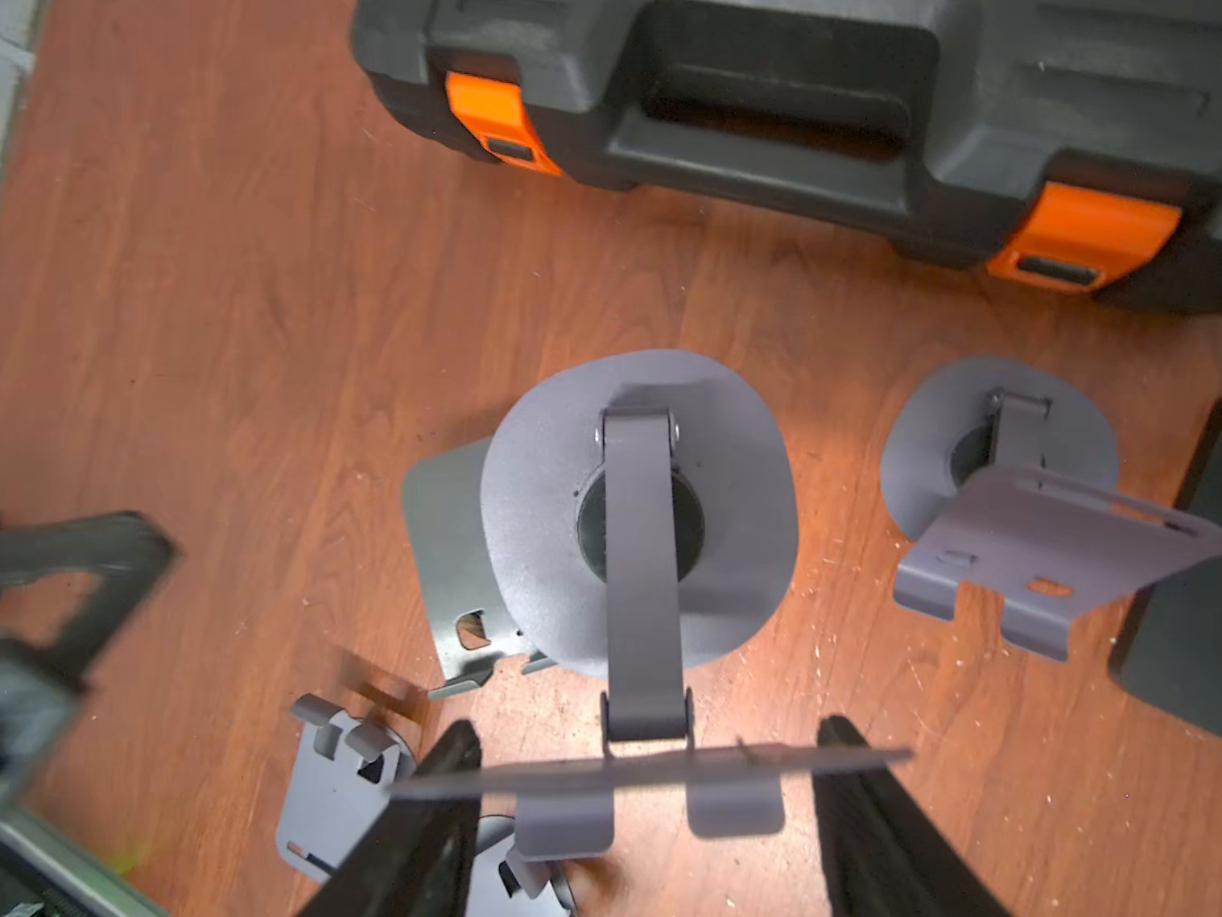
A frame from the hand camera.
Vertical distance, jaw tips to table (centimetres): 15.8
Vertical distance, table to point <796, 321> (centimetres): 0.0
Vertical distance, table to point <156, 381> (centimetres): 0.0
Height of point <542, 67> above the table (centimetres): 7.6
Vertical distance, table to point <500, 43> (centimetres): 7.9
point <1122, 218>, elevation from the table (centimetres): 6.6
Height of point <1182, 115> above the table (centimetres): 7.7
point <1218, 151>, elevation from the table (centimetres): 7.8
